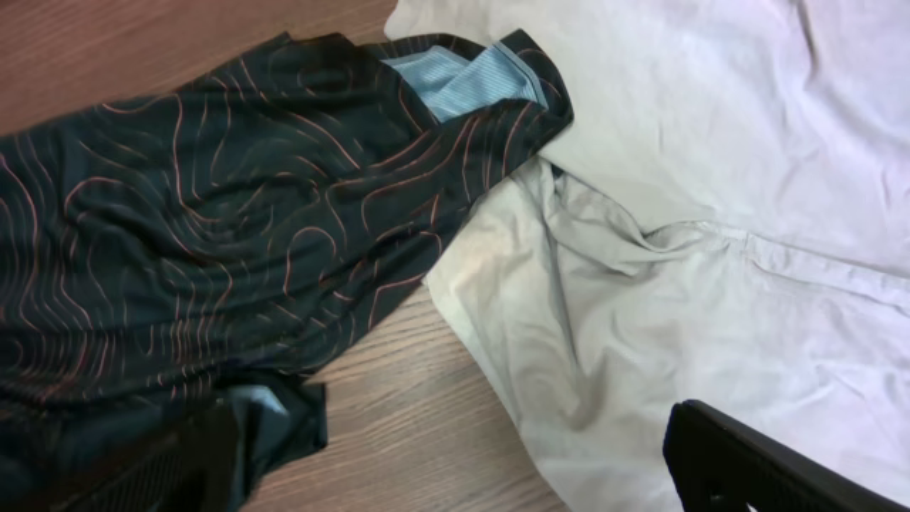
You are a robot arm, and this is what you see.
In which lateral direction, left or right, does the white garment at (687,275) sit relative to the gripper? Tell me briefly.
Right, as far as I can tell.
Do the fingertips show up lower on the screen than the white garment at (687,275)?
Yes.
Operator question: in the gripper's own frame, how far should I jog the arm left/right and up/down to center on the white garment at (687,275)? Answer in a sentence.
It's 16.1 cm to the right and 7.3 cm down in the gripper's frame.
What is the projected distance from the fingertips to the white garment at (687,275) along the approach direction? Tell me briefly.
21.0 cm from the fingertips.
